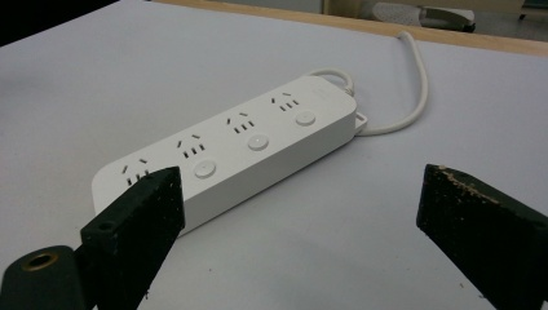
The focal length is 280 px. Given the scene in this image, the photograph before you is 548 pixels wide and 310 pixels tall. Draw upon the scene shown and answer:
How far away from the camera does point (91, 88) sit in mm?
349

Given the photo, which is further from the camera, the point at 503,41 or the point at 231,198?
the point at 503,41

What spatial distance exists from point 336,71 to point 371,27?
23.3 centimetres

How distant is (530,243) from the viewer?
0.060m

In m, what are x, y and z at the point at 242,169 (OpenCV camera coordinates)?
(-0.021, 0.010, 0.188)

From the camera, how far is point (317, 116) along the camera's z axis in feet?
0.710

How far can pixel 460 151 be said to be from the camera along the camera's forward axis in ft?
0.753

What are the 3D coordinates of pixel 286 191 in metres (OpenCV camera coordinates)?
(0.010, 0.028, 0.215)

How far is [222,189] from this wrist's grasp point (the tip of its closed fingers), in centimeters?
8.8

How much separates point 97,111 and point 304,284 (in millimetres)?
287

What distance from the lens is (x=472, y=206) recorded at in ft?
0.242

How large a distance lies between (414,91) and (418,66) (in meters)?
0.028

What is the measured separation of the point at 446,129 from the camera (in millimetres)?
249

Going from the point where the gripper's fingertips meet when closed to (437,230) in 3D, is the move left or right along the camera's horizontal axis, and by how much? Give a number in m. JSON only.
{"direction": "right", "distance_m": 0.042}

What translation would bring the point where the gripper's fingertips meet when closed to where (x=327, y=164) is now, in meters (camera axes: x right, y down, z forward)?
(0.035, 0.002, 0.119)

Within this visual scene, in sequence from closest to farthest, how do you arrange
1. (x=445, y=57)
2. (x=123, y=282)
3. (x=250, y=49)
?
(x=123, y=282) → (x=445, y=57) → (x=250, y=49)

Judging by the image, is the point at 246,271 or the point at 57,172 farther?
the point at 57,172

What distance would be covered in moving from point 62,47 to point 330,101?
470mm

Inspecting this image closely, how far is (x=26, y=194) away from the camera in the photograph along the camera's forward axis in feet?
0.762

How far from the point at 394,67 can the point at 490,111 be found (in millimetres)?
109

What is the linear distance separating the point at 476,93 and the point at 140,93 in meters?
0.365

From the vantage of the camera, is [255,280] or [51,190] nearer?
[255,280]

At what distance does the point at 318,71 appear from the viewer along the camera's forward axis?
29.9cm

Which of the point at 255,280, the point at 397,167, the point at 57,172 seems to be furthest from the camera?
the point at 57,172

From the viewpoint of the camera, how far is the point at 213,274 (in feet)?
0.572

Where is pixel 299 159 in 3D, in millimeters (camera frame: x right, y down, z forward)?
(19, 4, 213)

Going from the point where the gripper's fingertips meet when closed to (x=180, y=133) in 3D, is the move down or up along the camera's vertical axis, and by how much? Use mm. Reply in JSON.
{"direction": "up", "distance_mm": 23}
